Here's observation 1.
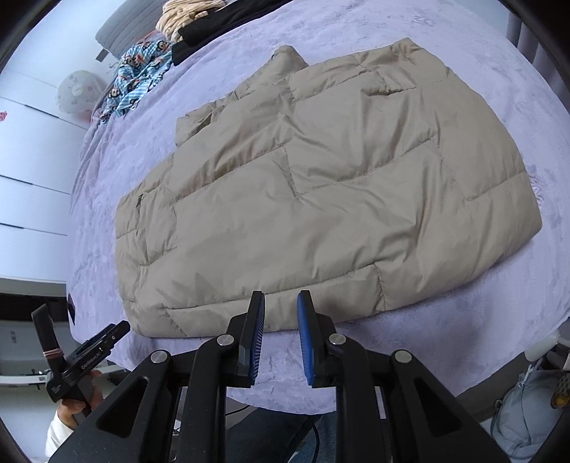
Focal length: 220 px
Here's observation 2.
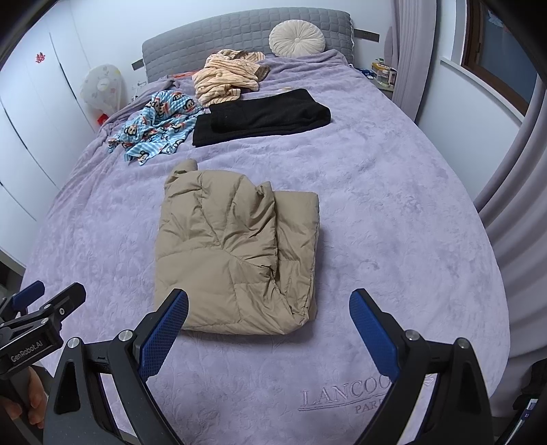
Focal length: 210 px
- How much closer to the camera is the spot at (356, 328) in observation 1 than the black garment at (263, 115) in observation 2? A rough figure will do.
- 511mm.
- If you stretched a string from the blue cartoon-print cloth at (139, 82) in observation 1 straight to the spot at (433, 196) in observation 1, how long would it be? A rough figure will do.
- 1003mm.
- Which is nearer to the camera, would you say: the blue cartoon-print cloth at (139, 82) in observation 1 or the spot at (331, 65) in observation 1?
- The spot at (331, 65) in observation 1.
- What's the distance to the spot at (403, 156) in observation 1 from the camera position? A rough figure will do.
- 128mm.
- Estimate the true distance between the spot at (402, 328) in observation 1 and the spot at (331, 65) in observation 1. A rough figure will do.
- 264mm.
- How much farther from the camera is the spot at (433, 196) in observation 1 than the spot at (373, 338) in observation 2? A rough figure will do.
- 34mm.
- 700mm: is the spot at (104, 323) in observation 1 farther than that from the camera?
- No.
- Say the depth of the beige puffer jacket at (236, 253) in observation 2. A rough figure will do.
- 306mm.
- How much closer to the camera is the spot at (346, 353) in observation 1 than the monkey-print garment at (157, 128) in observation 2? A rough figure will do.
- 648mm.
